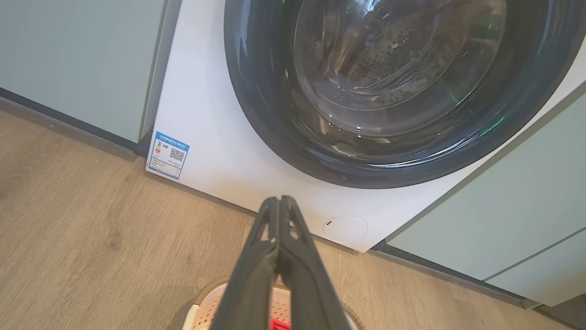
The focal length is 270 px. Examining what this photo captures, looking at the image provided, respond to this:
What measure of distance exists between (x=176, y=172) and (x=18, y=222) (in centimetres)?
27.3

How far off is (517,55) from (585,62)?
4.95 inches

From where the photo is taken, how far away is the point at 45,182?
494 mm

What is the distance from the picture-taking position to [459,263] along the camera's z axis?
80.0cm

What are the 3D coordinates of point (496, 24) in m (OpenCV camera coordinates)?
(0.284, -0.196, 0.378)

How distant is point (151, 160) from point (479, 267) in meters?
0.95

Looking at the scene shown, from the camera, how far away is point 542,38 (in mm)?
364

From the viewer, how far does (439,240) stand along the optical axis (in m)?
0.73

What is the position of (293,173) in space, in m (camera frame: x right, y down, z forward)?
(0.000, 0.019, 0.566)

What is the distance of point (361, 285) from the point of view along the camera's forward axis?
2.318 feet

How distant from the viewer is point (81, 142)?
23.20 inches

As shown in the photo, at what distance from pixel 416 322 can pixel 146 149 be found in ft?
2.60

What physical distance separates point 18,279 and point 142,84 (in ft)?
1.17

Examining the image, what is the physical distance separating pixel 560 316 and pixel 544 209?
87.7 centimetres

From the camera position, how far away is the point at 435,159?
0.48 meters

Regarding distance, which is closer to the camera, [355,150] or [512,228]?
[355,150]

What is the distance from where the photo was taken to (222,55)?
415 millimetres

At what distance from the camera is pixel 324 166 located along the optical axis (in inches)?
19.72

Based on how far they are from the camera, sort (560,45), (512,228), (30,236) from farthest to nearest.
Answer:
(512,228), (30,236), (560,45)

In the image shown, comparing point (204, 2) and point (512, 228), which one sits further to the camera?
point (512, 228)

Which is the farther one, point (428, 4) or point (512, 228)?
point (512, 228)

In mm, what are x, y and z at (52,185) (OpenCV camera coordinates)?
(-459, 38, 497)

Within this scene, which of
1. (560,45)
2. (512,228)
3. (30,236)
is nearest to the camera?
(560,45)
